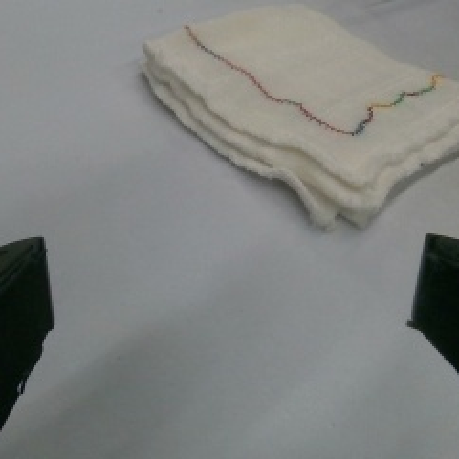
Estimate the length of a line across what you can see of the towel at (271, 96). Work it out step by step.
Actual span ≈ 15.0 cm
Edges: (155, 40), (420, 168)
Span in pixels = sqrt((420 - 155)^2 + (168 - 40)^2) = 294 px
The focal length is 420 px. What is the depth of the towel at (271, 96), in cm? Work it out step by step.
Depth = focal length * actual span / span in pixels = 420 * 15.0 / 294 = 21.4 cm
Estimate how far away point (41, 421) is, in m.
0.123
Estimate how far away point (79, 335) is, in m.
0.141
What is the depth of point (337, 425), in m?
0.134
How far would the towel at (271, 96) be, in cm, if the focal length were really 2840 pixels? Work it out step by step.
Depth = focal length * actual span / span in pixels = 2840 * 15.0 / 294 = 144.9 cm
